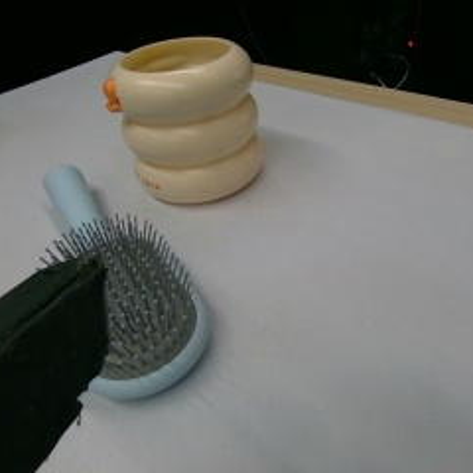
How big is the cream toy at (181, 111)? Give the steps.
Physical span ≈ 12.9 cm
Endpoints: (172, 39), (193, 201)
Span in the image = √((193 − 172)² + (201 − 39)²) = 163 px
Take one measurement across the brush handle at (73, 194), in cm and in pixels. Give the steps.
Physical span ≈ 2.6 cm
Endpoints: (53, 204), (87, 188)
Span in the image = √((87 − 53)² + (204 − 188)²) = 38 px
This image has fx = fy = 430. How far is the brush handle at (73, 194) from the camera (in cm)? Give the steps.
Distance = focal length × physical span / span in the image = 430 × 2.6 / 38 = 29.4 cm
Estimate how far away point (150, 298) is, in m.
0.21
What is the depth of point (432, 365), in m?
0.20
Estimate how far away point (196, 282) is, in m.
0.26
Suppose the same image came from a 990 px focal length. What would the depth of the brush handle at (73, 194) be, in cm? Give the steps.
Distance = focal length × physical span / span in the image = 990 × 2.6 / 38 = 67.7 cm
